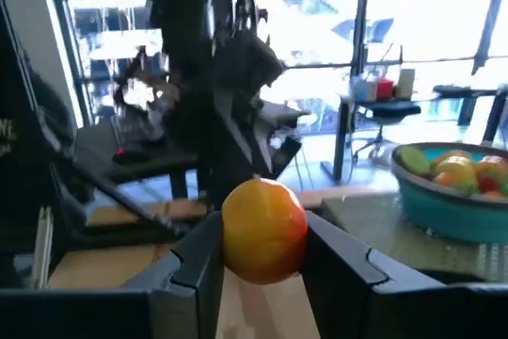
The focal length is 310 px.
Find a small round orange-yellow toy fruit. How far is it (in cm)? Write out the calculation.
Position in the image: (263, 217)
Edge pixels: (264, 179), (264, 283)
Size in the image = 283 - 179 = 104 px
True size ~ 3.2 cm
Distance = focal length * true size / size in the image = 310 * 3.2 / 104 = 9.5 cm
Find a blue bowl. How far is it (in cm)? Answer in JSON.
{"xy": [479, 219], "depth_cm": 33.5}
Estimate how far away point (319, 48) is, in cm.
348.9
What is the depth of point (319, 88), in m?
3.632
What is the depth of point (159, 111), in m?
0.253
